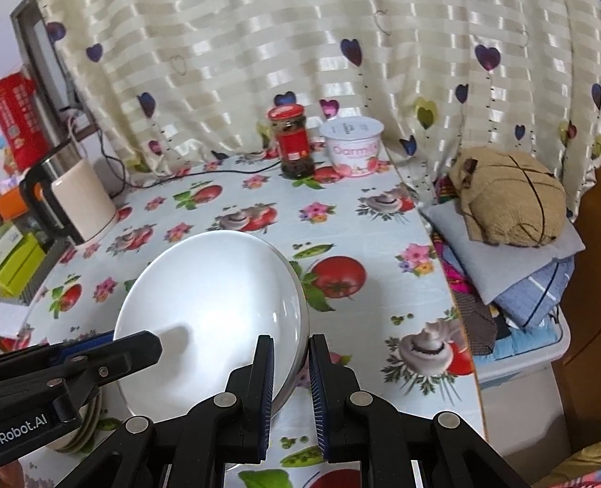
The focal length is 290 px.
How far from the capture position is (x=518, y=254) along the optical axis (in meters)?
0.48

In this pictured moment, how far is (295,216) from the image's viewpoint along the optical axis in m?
0.45

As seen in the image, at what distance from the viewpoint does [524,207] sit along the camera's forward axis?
426 millimetres

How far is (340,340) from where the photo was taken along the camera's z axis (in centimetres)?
28.1

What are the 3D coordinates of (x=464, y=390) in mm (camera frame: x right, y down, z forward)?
(156, 133, 210)

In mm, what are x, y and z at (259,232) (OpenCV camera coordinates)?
(-62, -18, 435)

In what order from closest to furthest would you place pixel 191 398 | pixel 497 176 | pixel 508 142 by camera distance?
pixel 191 398
pixel 497 176
pixel 508 142

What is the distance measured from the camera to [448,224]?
59.5 centimetres

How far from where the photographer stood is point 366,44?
16.81 inches

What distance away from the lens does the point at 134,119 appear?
563 millimetres

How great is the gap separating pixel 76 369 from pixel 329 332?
0.800 ft

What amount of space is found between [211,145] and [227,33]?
10.67 inches

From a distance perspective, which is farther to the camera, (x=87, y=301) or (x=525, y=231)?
(x=525, y=231)

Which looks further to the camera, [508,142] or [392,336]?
[508,142]

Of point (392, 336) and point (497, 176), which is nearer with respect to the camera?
point (392, 336)

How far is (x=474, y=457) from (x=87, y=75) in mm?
753

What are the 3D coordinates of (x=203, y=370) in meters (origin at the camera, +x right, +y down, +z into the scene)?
(-0.059, 0.077, 0.156)

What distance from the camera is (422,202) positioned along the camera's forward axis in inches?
25.72

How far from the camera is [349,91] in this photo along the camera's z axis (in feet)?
1.80

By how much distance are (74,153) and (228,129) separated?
0.36 meters

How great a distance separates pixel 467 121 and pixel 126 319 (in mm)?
745

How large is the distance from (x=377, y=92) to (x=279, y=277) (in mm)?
503

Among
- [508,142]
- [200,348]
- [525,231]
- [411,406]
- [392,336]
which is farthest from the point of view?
[508,142]
